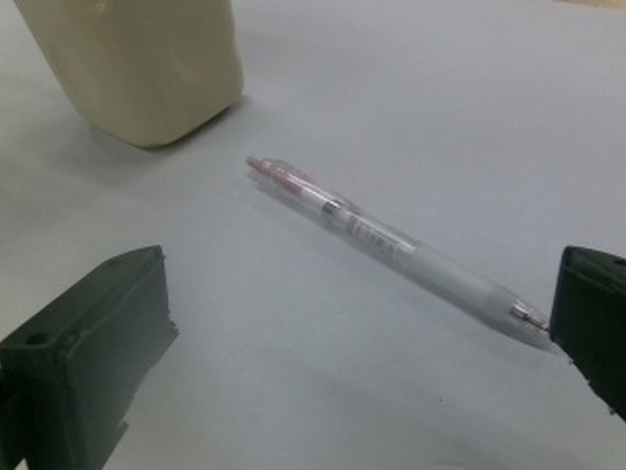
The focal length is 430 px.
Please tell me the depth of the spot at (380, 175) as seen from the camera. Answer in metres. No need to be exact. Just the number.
0.20
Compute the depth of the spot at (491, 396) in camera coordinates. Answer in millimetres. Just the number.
129
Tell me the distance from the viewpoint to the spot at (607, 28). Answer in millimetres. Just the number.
294
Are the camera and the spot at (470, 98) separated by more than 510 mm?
No
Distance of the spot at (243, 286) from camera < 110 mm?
No
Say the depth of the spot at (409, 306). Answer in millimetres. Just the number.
153
